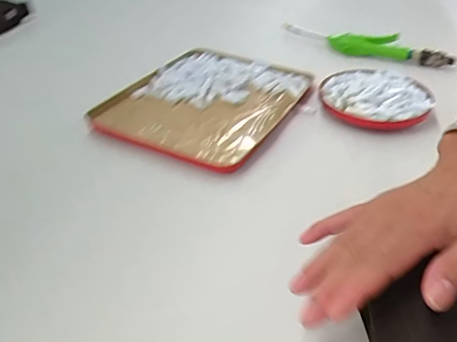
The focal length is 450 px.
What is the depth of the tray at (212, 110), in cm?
55.9
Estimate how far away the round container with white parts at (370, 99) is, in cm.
55.2
